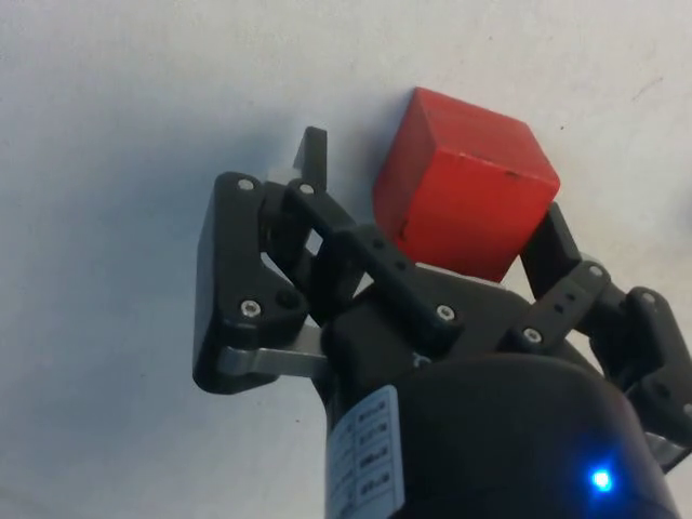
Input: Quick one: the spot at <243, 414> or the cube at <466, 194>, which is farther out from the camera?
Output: The spot at <243, 414>.
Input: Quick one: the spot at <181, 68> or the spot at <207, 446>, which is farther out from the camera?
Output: The spot at <207, 446>.
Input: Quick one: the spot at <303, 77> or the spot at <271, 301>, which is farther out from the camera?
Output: The spot at <303, 77>.
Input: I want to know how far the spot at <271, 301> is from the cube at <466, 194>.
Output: 10.4 centimetres.
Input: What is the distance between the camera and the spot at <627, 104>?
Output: 26.7 centimetres.
